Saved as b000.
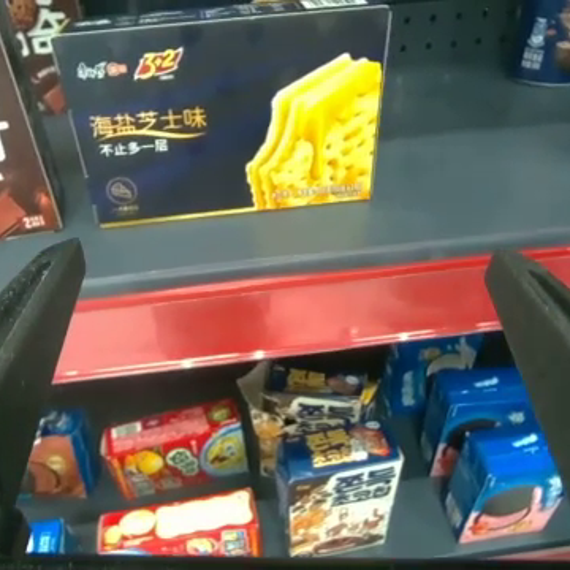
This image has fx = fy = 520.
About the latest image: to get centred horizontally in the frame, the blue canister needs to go left.
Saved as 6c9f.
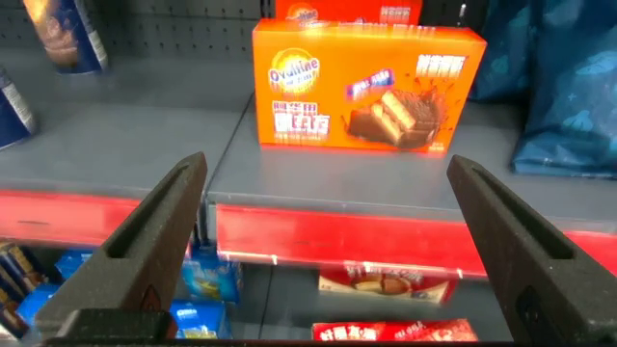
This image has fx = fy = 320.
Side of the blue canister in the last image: left.
